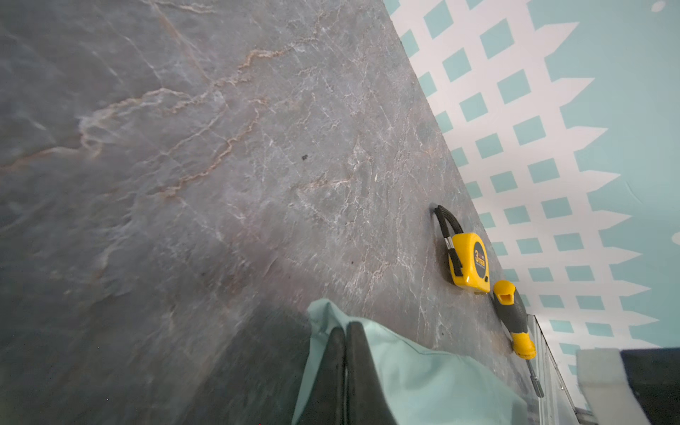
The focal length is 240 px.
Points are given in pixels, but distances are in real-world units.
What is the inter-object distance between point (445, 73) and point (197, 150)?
1.184 ft

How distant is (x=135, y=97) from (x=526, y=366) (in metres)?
0.513

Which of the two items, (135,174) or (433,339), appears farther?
(433,339)

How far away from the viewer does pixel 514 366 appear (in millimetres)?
322

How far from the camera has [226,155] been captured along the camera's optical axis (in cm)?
11.2

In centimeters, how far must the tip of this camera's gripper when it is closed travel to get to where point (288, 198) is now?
7.2

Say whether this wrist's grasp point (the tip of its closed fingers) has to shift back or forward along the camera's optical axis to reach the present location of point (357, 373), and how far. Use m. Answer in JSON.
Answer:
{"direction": "back", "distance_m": 0.029}

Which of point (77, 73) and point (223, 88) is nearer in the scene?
point (77, 73)

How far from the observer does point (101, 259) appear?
75mm

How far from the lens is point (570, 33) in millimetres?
266

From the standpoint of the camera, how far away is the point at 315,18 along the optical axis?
0.616ft

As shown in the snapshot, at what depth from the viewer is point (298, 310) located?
0.119m

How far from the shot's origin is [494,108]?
33.6 cm

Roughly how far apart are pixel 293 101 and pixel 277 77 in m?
0.016

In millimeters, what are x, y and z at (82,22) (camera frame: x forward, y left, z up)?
(86, 94, 62)

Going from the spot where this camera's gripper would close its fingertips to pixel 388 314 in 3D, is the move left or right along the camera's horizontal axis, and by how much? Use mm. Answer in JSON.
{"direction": "right", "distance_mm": 32}

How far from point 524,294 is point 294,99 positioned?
1.757 ft

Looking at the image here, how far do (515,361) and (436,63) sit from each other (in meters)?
0.411

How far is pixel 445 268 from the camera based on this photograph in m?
0.246

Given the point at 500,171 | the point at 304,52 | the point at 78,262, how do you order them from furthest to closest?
the point at 500,171
the point at 304,52
the point at 78,262

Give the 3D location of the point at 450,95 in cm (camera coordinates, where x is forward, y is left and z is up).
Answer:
(35.6, -16.1, 15.6)

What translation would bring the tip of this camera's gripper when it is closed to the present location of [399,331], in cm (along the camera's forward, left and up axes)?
(7.5, -4.0, -3.3)

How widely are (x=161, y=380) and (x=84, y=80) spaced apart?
0.099 m

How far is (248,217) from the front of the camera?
11.2 centimetres

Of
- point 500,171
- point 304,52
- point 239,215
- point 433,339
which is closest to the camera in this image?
point 239,215

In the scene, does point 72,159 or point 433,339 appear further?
point 433,339

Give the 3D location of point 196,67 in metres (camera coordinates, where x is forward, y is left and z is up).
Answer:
(0.112, 0.069, 0.061)
